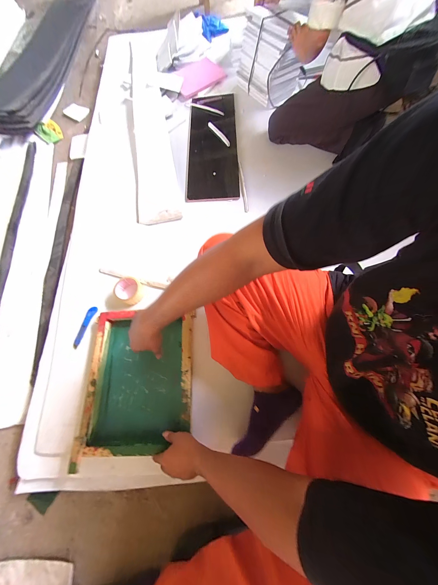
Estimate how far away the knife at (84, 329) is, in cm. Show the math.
Edge pixels: (95, 306), (73, 347)
Actual size parallel to the image plane ≈ 16.1 cm
Size in the image = √((95 - 73)² + (347 - 306)²) = 47 px
Focal length ≈ 200 px
Distance from the camera = focal length × actual size / size in the image = 200 × 16.1 / 47 = 68.5 cm
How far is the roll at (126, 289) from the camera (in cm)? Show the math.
Edge pixels: (113, 292), (142, 292)
Actual size parallel to the image plane ≈ 10.8 cm
Size in the image = 142 - 113 = 29 px
Distance from the camera = focal length × actual size / size in the image = 200 × 10.8 / 29 = 74.5 cm
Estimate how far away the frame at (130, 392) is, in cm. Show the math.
Edge pixels: (128, 310), (128, 457)
Actual size parallel to the image plane ≈ 43.9 cm
Size in the image = 457 - 310 = 147 px
Distance from the camera = focal length × actual size / size in the image = 200 × 43.9 / 147 = 59.7 cm
